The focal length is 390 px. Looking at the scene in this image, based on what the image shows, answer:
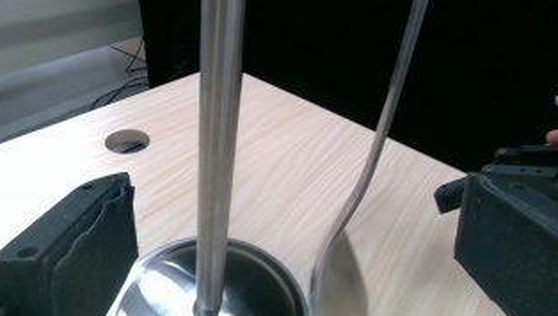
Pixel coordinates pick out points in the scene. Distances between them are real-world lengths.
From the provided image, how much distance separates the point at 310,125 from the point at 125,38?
1.40 m

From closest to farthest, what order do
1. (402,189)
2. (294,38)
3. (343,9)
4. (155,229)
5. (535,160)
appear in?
(535,160), (155,229), (402,189), (343,9), (294,38)

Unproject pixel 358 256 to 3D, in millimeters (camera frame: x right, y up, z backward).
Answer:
(70, -89, -348)

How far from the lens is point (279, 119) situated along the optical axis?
51.8cm

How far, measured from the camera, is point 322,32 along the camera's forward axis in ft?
3.39

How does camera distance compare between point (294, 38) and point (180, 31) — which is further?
point (180, 31)

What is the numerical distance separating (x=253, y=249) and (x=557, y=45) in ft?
2.59

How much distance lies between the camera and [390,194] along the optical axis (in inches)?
16.74

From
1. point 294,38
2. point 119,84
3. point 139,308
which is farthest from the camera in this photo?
point 119,84

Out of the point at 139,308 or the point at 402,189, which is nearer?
the point at 139,308

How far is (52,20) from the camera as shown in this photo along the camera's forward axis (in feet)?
4.38

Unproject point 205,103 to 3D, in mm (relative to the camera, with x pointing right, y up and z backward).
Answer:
(-32, 23, -166)

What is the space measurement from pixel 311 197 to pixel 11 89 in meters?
1.75

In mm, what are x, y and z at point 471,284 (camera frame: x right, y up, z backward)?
(168, -112, -343)

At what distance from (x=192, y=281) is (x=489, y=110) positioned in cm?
84.3

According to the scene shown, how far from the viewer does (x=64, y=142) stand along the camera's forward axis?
0.41 m

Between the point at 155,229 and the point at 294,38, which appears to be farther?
the point at 294,38

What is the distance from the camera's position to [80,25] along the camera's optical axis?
1.44 metres

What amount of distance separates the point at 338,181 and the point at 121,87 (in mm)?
1586

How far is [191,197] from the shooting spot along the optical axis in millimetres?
375

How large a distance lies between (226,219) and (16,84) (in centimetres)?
188.8

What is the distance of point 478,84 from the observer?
89.0 cm

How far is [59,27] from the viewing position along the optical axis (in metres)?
1.37
